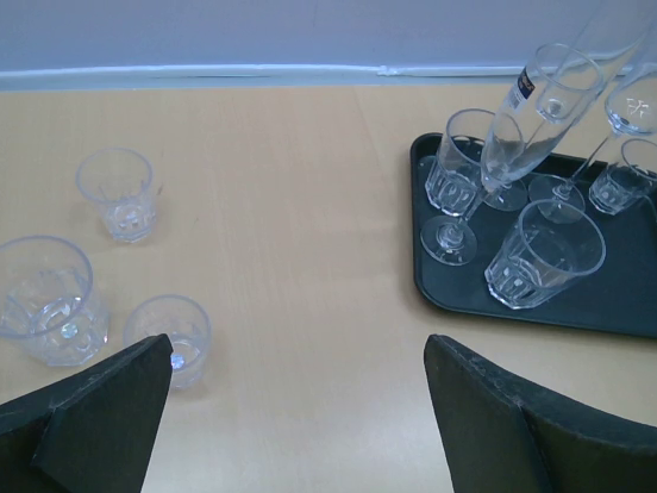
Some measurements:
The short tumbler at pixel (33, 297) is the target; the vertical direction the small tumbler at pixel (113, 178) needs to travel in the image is down.
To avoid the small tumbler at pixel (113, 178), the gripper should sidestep right.
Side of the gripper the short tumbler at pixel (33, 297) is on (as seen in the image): left
